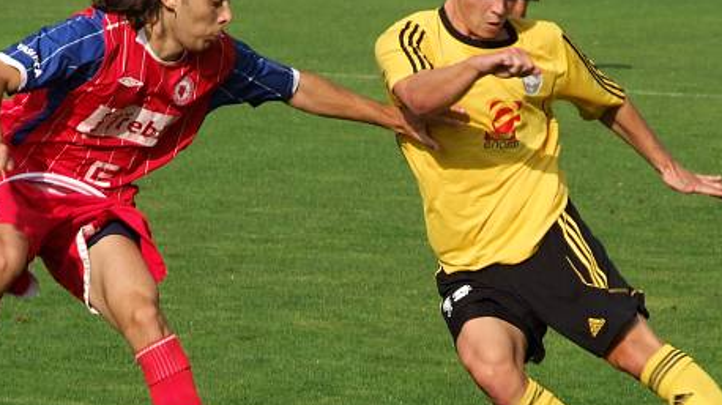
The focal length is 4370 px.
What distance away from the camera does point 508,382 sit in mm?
13759

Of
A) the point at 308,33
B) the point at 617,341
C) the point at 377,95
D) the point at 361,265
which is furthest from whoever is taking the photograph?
the point at 308,33

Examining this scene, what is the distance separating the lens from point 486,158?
1437 centimetres

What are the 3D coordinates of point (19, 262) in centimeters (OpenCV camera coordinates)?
(-112, 20, 1434)

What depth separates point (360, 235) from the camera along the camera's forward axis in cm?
2595

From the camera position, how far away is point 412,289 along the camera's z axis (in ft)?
75.4

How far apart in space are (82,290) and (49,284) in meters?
8.27

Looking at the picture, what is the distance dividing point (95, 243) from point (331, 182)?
601 inches

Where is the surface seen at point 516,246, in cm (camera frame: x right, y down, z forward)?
(51, 14, 1426)

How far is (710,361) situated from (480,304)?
5741mm

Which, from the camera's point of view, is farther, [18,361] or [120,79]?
[18,361]

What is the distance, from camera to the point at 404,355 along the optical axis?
65.1 ft

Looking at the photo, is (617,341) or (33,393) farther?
(33,393)

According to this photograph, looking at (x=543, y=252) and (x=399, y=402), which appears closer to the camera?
(x=543, y=252)

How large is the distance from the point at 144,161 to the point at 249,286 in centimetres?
788

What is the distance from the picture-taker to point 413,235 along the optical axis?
2613 centimetres

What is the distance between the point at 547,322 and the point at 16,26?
3445cm

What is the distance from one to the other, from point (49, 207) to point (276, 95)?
1119 mm

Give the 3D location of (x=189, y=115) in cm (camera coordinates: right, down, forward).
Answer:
(-59, -30, 1498)

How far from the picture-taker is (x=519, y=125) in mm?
14398

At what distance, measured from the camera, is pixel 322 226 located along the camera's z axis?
26500mm

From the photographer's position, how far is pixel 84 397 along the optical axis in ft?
58.5

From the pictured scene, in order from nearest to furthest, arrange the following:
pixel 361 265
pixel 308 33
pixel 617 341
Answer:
pixel 617 341, pixel 361 265, pixel 308 33
